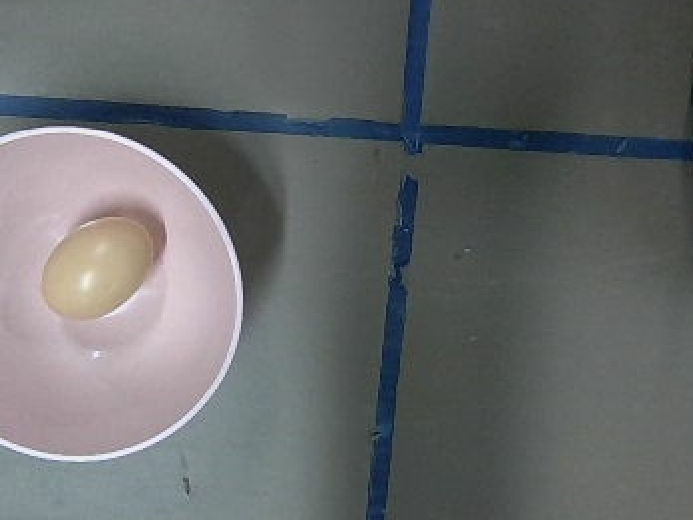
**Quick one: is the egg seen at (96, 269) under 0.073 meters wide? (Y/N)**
Y

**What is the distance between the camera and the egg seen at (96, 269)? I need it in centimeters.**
Around 43 centimeters.

